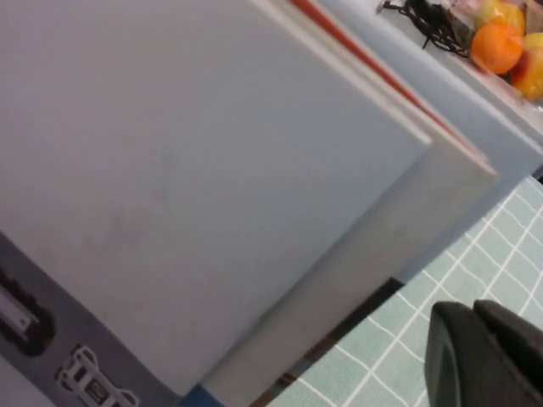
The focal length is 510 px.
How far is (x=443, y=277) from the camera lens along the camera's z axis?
55.4cm

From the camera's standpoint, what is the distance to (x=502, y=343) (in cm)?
9.5

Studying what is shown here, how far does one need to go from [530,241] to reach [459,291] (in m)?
0.185

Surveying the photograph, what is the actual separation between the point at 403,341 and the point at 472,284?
139 millimetres

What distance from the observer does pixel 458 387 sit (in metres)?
0.087

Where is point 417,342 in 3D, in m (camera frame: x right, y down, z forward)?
(0.133, 0.124, 0.480)

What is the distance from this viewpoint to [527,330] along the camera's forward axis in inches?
3.88

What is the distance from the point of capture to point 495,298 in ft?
1.862

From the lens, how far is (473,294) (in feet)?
1.823

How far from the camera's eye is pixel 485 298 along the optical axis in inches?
22.08

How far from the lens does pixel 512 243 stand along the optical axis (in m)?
0.649

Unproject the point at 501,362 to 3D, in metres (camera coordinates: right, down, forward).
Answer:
(0.038, 0.026, 0.087)

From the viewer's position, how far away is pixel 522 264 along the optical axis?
0.631m

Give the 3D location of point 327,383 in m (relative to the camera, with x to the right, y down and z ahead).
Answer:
(0.044, 0.143, 0.425)
